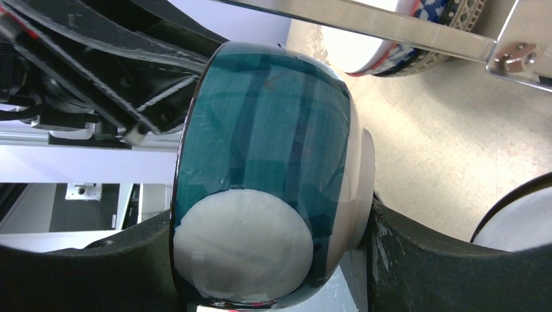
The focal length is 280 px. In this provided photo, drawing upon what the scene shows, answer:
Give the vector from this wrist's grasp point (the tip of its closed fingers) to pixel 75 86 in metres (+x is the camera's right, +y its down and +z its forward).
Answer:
(-0.117, -0.058, 0.012)

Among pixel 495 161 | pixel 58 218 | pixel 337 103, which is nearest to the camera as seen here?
pixel 337 103

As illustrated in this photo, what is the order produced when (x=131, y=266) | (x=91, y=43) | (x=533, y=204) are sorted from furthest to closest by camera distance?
1. (x=91, y=43)
2. (x=533, y=204)
3. (x=131, y=266)

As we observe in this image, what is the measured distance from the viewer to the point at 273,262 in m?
0.080

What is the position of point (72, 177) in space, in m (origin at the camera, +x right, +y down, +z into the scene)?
(-0.745, 0.061, 0.998)

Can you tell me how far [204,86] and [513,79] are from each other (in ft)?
0.430

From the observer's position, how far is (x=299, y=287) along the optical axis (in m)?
0.087

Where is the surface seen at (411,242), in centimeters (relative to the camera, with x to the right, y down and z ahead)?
(3.4, 2.1, 7.4)

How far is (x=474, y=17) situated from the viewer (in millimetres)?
178

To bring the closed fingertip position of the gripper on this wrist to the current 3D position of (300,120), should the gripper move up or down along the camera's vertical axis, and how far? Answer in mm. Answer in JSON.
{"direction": "up", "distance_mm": 27}

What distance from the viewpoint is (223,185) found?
7.9 cm

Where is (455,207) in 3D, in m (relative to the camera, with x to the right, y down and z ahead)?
(0.139, 0.037, 0.224)

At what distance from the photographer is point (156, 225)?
0.296ft

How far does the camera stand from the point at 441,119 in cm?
23.9

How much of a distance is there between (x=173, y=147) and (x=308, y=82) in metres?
0.764

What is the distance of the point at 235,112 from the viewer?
8.3 cm

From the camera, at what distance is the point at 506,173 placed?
0.188 metres

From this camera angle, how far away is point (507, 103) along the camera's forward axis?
0.617ft

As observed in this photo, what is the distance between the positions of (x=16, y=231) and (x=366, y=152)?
337.5 cm

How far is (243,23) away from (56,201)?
3.215 ft

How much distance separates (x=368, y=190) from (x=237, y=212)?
46 millimetres

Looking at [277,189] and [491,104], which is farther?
[491,104]

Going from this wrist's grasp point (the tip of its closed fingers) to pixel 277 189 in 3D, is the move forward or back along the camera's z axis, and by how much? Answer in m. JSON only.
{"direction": "back", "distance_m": 0.070}

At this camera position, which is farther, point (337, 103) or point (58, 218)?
point (58, 218)

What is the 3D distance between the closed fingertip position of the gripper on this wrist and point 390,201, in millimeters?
191

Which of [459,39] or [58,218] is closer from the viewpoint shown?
[459,39]

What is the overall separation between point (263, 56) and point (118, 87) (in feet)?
0.372
